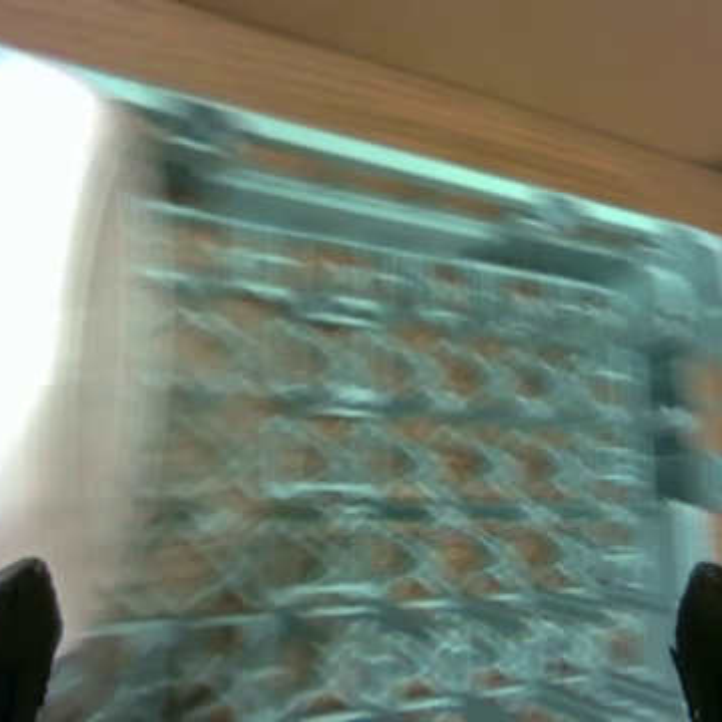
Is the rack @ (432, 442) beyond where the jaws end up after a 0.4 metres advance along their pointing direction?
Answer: nope
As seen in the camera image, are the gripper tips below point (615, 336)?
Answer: yep
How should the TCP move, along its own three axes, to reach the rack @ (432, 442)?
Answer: 0.037 metres right, then 0.131 metres down, then 0.253 metres forward
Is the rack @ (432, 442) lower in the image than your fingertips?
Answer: nope
